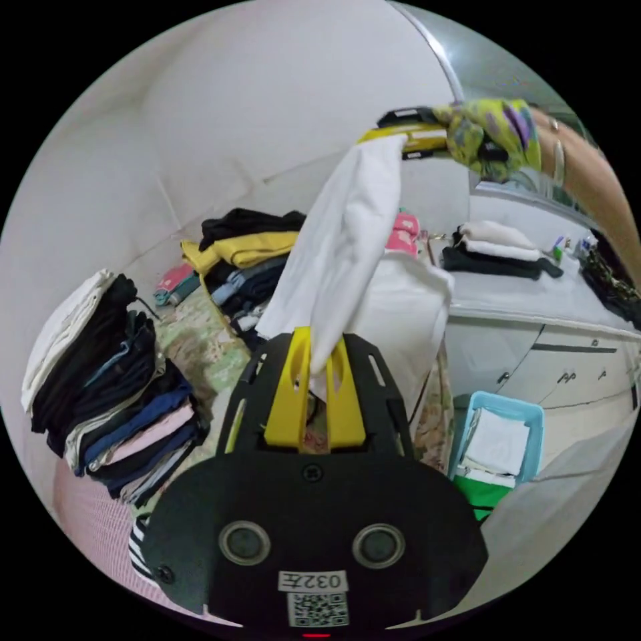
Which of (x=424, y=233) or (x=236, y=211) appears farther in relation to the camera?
(x=424, y=233)

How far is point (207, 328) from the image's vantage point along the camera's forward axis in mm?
690

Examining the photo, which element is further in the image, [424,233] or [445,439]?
[424,233]

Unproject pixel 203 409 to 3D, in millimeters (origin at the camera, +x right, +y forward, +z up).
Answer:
(-307, 405, -213)

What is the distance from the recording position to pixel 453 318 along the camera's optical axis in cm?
50.1

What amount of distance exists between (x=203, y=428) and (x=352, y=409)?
1.501ft

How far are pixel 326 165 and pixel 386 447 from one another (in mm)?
1072

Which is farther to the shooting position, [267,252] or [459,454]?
[459,454]

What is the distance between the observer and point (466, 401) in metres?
0.78

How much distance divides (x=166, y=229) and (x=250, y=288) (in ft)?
5.82

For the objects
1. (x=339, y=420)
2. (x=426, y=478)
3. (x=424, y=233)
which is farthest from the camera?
(x=424, y=233)

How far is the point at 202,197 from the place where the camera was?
105.0cm

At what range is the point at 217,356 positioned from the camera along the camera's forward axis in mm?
543

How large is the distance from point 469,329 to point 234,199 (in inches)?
57.44

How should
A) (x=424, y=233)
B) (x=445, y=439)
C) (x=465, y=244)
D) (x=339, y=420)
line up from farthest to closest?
1. (x=424, y=233)
2. (x=465, y=244)
3. (x=445, y=439)
4. (x=339, y=420)

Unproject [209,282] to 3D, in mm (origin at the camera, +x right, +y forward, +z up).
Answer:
(-212, 312, 83)

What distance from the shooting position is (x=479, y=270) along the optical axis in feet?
1.70

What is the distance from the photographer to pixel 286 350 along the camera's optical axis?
99 mm

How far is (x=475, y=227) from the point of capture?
492 mm

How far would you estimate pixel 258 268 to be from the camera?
1.052 feet

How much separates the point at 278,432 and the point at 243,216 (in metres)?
0.34

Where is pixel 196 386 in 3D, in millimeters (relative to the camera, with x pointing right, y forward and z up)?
(-367, 465, -172)

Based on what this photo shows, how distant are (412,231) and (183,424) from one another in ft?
3.43
